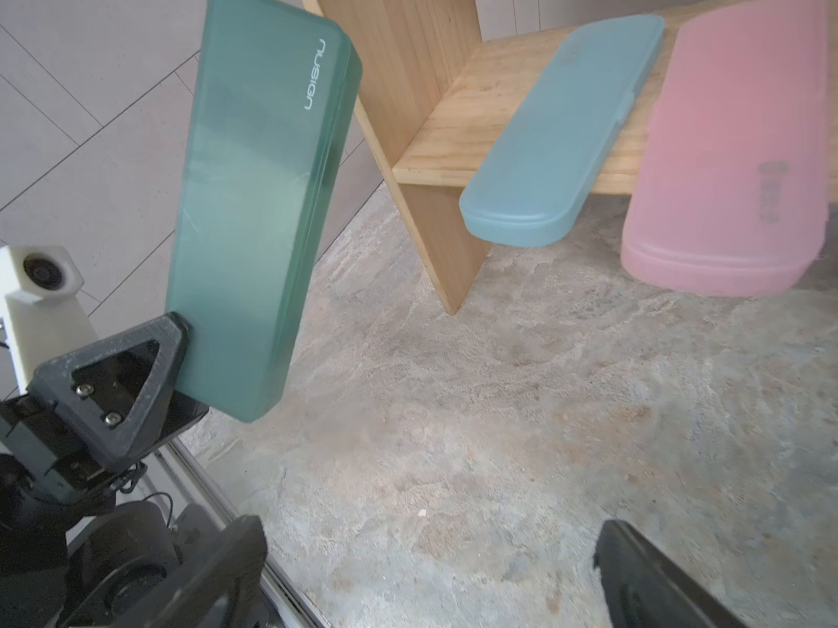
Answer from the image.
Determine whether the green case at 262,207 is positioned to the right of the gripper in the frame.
no
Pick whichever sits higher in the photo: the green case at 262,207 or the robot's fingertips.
the green case at 262,207
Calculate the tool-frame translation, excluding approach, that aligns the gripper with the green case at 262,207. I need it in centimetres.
left 9 centimetres / up 6 centimetres
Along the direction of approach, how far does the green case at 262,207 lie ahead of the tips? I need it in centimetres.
13 centimetres
